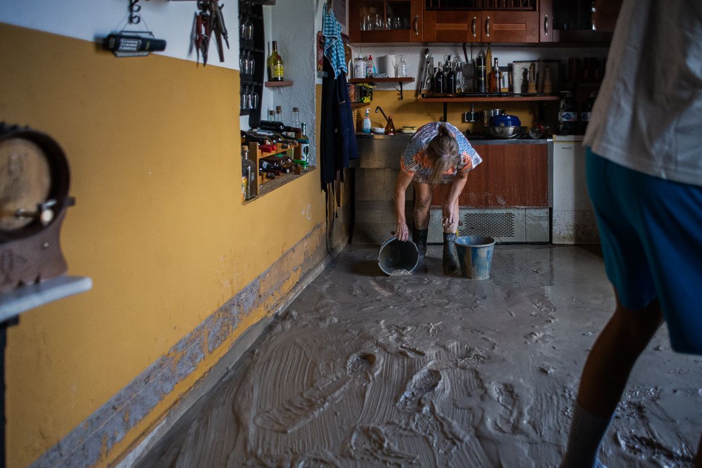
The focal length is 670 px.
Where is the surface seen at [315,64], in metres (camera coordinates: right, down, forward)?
(-0.23, -1.10, 4.36)

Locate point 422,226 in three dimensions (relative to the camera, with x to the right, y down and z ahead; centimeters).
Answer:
(52, -5, 489)

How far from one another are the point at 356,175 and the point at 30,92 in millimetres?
4091

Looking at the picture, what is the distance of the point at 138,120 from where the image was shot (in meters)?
2.05

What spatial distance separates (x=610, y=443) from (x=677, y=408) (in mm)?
409

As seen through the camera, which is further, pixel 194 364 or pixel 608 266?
pixel 194 364

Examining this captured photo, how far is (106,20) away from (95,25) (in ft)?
0.23

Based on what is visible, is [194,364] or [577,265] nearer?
[194,364]

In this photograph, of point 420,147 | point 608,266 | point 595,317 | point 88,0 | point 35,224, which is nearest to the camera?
point 35,224

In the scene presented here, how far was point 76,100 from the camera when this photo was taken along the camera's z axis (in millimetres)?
1719

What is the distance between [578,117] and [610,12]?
4.36 meters

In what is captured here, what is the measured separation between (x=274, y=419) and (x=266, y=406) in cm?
12

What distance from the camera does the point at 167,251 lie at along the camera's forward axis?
89.3 inches

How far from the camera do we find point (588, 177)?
1452 mm

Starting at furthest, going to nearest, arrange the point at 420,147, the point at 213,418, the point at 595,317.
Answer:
the point at 420,147, the point at 595,317, the point at 213,418

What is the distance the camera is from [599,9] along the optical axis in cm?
154

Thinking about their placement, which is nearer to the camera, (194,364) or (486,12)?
(194,364)

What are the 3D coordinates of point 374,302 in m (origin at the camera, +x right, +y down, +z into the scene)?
(0.13, 0.38, 3.76)

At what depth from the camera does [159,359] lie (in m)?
2.23

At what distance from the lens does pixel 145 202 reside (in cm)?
210

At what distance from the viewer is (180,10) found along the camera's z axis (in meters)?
2.39

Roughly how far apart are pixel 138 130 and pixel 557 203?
4051mm

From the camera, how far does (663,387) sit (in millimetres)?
2471
